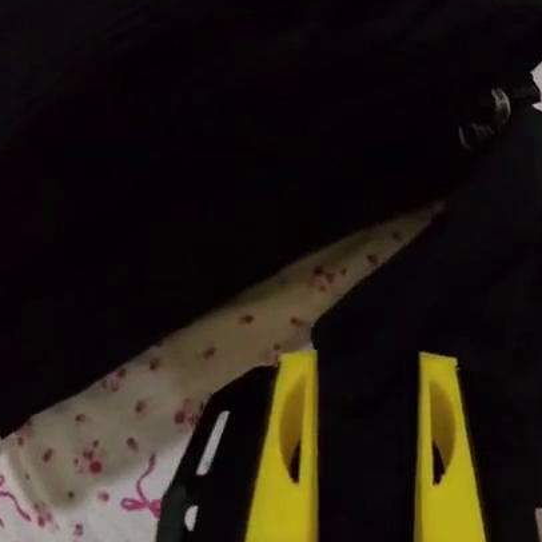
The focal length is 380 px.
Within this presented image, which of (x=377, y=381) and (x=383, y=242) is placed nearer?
(x=377, y=381)

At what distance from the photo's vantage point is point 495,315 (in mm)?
168

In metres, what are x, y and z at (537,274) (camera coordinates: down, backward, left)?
(-0.005, -0.171, -0.142)

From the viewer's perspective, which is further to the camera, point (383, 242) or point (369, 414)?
point (383, 242)

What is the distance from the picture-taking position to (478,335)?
16.7 cm

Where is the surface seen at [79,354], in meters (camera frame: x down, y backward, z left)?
(0.039, -0.191, 0.105)

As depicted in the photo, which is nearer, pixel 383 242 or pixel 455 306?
pixel 455 306

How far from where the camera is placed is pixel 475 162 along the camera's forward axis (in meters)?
0.199

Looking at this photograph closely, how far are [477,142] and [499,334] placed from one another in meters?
0.111

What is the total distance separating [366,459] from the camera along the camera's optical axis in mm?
154

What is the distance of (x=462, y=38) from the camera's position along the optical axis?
6.11 inches

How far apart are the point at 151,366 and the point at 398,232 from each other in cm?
16.2

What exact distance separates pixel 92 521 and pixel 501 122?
321mm

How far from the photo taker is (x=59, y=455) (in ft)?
0.611

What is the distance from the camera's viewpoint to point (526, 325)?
16.9 cm

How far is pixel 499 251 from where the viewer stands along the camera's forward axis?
167mm

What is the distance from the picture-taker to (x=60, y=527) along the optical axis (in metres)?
0.169

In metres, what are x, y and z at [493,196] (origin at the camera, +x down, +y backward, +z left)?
(-0.043, -0.171, -0.110)

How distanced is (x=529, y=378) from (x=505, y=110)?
0.153 m

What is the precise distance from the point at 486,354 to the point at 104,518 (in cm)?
22.4
